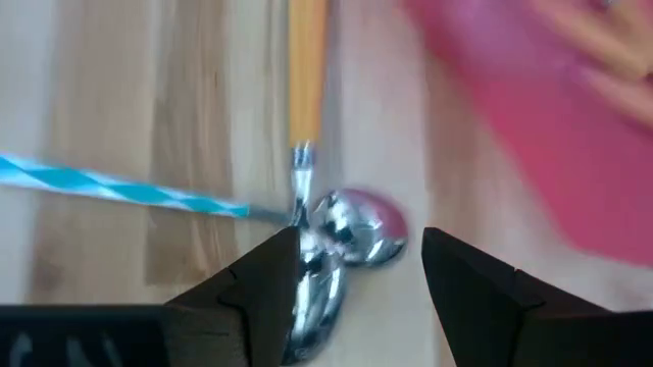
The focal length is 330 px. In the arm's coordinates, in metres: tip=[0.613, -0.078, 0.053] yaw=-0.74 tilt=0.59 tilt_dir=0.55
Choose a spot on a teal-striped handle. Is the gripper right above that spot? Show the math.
Teal-striped handle: at (23, 172)
Where the gripper would land: (341, 244)
Error right in the picture ≈ -0.123 m
Error up in the picture ≈ 0.026 m
Picture right, in the arm's axes = (cos(yaw), sin(yaw)) = (cos(-0.74), sin(-0.74)) = (0.738, -0.674)
Picture up, in the arm's axes = (-sin(yaw), cos(yaw)) = (0.674, 0.738)
Move = error right × picture right + error up × picture up = -0.123 × (0.738, -0.674) + 0.026 × (0.674, 0.738) = (-0.073, 0.102) m
Goal = tip + move = (0.613, -0.078) + (-0.073, 0.102) = (0.540, 0.024) m
Length of the move = √((-0.073)² + 0.102²) = 0.125 m
Lined up (within 0.02 m)? 0.125 ≥ 0.02, so no
